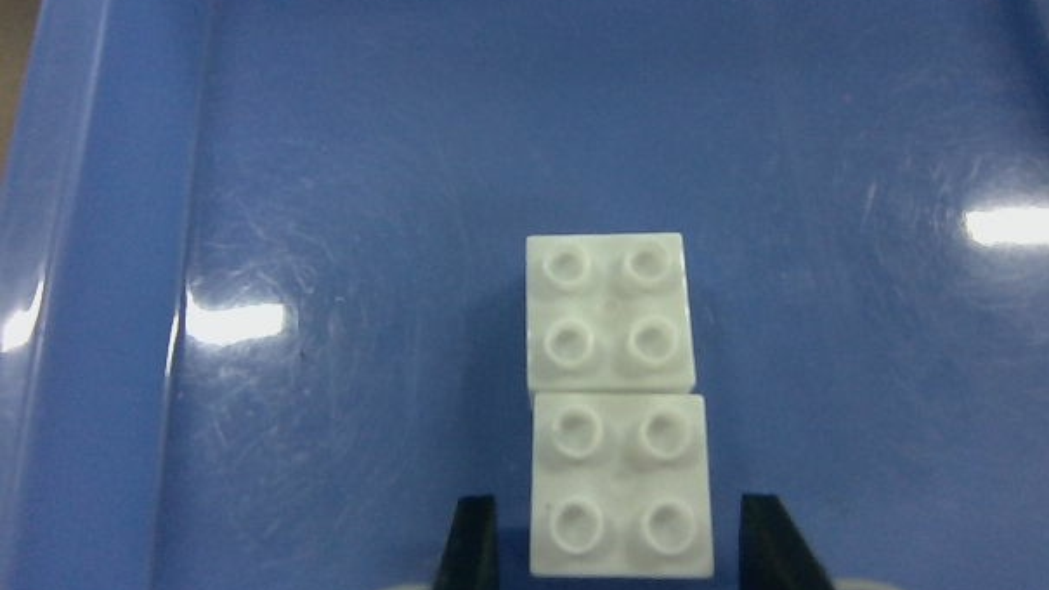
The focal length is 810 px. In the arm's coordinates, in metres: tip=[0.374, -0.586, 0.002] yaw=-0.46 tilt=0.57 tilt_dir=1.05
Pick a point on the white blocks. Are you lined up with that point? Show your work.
White blocks: at (611, 405)
Spot straight below the gripper: (617, 542)
Offset right in the image ≈ -0.002 m
Offset up in the image ≈ 0.022 m
Image right, in the arm's axes = (cos(yaw), sin(yaw)) = (cos(-0.46), sin(-0.46)) = (0.896, -0.444)
Image up, in the arm's axes = (-sin(yaw), cos(yaw)) = (0.444, 0.896)
Move = offset right * image right + offset up * image up = -0.002 * (0.896, -0.444) + 0.022 * (0.444, 0.896) = (0.008, 0.021) m
Target = tip + move = (0.374, -0.586) + (0.008, 0.021) = (0.382, -0.565) m
Length of the move = sqrt(0.008^2 + 0.021^2) = 0.022 m
Lined up (within 0.02 m)? 0.022 >= 0.02, so no
